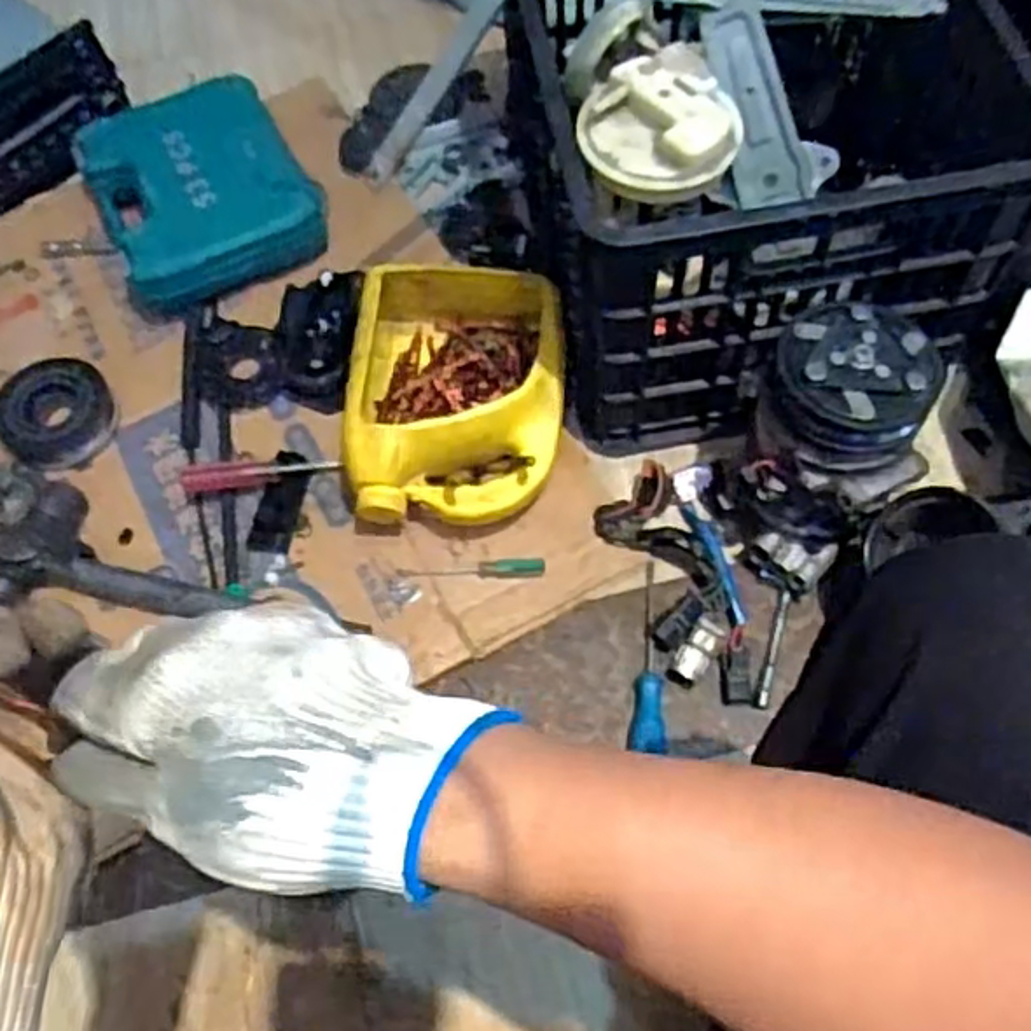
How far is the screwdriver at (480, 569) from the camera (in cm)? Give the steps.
Opposite edges: (397, 573), (545, 568)
True size across the line of sight ≈ 12.3 cm
Apparent size = √((545 - 397)² + (573 - 568)²) = 148 px
Focal length ≈ 1020 px
Depth = focal length · true size / apparent size = 1020 · 12.3 / 148 = 84.8 cm
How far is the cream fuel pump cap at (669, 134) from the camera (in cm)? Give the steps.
Opposite edges: (596, 175), (723, 89)
True size across the line of sight ≈ 11.3 cm
Apparent size = √((723 - 596)² + (175 - 89)²) = 153 px
Depth = focal length · true size / apparent size = 1020 · 11.3 / 153 = 75.3 cm
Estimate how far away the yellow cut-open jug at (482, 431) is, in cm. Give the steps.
Opposite edges: (456, 266), (456, 527)
True size across the line of sight ≈ 22.2 cm
Apparent size = 527 - 266 = 261 px
Depth = focal length · true size / apparent size = 1020 · 22.2 / 261 = 86.8 cm
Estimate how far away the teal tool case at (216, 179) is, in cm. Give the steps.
Opposite edges: (103, 229), (295, 155)
True size across the line of sight ≈ 20.9 cm
Apparent size = √((295 - 103)² + (229 - 155)²) = 206 px
Depth = focal length · true size / apparent size = 1020 · 20.9 / 206 = 103.5 cm
